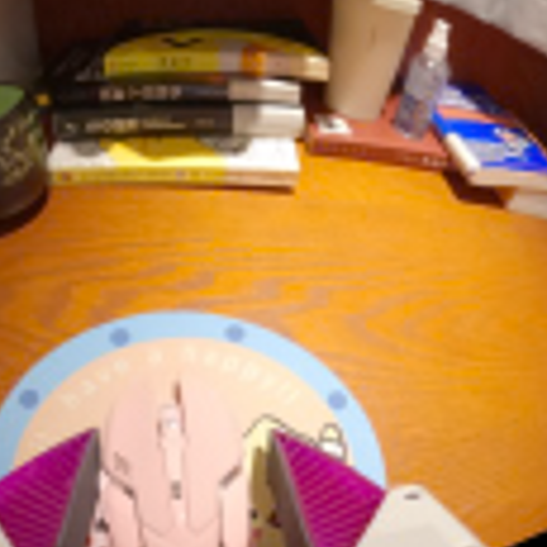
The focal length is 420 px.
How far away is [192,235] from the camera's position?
30.3 centimetres

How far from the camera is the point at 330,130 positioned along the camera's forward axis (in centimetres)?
39.4

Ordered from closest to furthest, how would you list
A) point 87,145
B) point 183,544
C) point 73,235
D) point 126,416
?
point 183,544 < point 126,416 < point 73,235 < point 87,145

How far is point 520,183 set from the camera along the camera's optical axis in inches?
14.78

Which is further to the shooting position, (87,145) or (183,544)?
(87,145)

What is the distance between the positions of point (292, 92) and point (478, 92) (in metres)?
0.333

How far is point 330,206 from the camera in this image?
351 millimetres

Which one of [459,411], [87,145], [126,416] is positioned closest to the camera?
[126,416]

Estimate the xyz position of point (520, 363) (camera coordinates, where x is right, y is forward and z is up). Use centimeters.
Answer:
(20.0, 27.7, -6.8)

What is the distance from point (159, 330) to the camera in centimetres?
24.4

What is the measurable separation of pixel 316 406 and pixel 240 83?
0.262 metres

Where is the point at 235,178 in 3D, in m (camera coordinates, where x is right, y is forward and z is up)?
(-0.029, 0.336, 0.078)

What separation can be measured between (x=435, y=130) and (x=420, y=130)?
0.119 ft

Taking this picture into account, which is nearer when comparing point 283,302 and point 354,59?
point 283,302

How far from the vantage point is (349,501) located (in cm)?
10.7

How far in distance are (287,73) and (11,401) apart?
0.333 m

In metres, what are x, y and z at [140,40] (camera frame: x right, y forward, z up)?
(-0.118, 0.346, 0.230)

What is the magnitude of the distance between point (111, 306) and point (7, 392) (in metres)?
0.087

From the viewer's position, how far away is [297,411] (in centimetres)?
22.5

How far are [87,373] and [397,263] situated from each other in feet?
0.776

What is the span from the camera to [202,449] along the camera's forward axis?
6.56 inches

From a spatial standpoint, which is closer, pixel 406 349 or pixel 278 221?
pixel 406 349

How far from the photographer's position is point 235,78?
330mm
